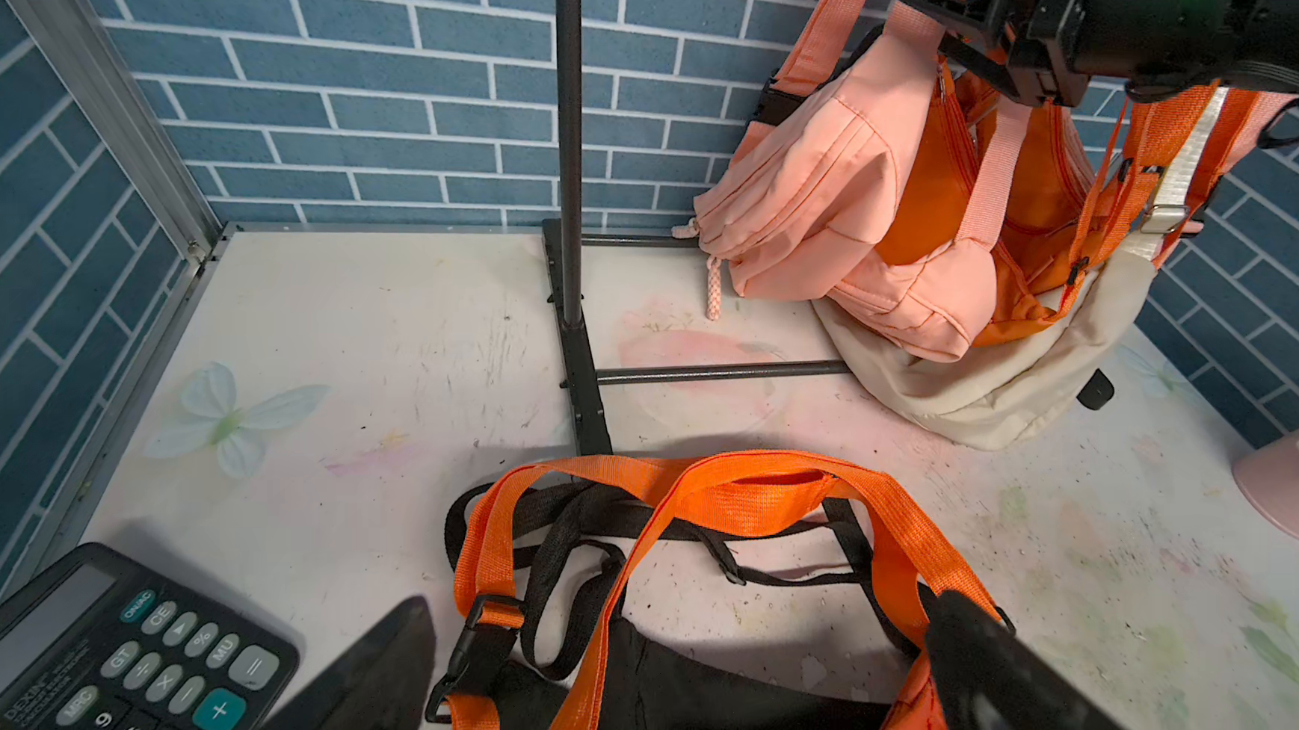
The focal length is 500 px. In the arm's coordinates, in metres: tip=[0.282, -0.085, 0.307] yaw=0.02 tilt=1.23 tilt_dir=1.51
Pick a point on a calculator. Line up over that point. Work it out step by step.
Calculator: pixel (120, 649)
Going straight down, the gripper lands: below the picture
Error right in the picture ≈ -0.267 m
Error up in the picture ≈ 0.038 m
Picture right, in the arm's axes = (cos(yaw), sin(yaw)) = (cos(0.02), sin(0.02)) = (1.000, 0.020)
Picture up, in the arm's axes = (-sin(yaw), cos(yaw)) = (-0.020, 1.000)
Move = error right * picture right + error up * picture up = -0.267 * (1.000, 0.020) + 0.038 * (-0.020, 1.000) = (-0.268, 0.033) m
New position = tip + move = (0.282, -0.085) + (-0.268, 0.033) = (0.014, -0.052) m
Length of the move = sqrt((-0.268)^2 + 0.033^2) = 0.270 m
Already lined up (within 0.02 m)? 0.270 >= 0.02, so no
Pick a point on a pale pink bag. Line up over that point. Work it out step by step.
Pale pink bag: pixel (818, 199)
Going straight down, the gripper lands: below the picture
Error right in the picture ≈ 0.121 m
Error up in the picture ≈ 0.276 m
Picture right, in the arm's axes = (cos(yaw), sin(yaw)) = (cos(0.02), sin(0.02)) = (1.000, 0.020)
Picture up, in the arm's axes = (-sin(yaw), cos(yaw)) = (-0.020, 1.000)
Move = error right * picture right + error up * picture up = 0.121 * (1.000, 0.020) + 0.276 * (-0.020, 1.000) = (0.115, 0.278) m
New position = tip + move = (0.282, -0.085) + (0.115, 0.278) = (0.397, 0.193) m
Length of the move = sqrt(0.115^2 + 0.278^2) = 0.301 m
Already lined up (within 0.02 m)? 0.301 >= 0.02, so no
